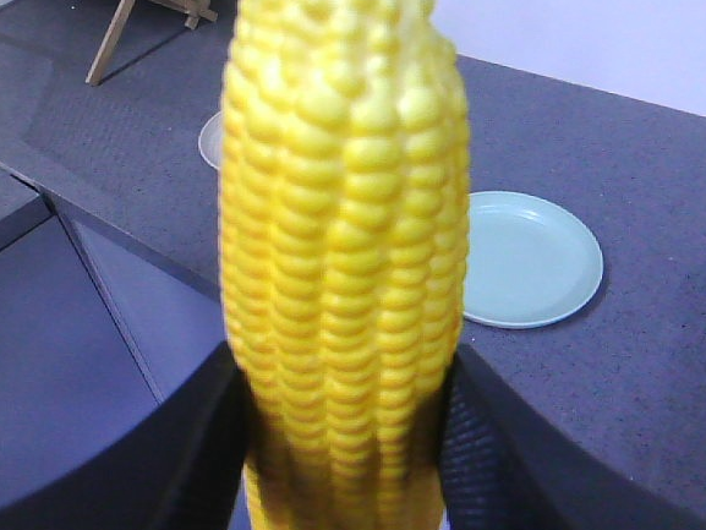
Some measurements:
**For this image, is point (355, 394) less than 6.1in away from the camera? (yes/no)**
Yes

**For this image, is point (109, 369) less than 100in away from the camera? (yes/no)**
Yes

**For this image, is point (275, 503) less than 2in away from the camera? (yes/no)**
No

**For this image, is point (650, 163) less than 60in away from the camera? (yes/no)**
Yes

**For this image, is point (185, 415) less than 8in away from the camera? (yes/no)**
Yes

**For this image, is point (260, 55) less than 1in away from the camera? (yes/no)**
No

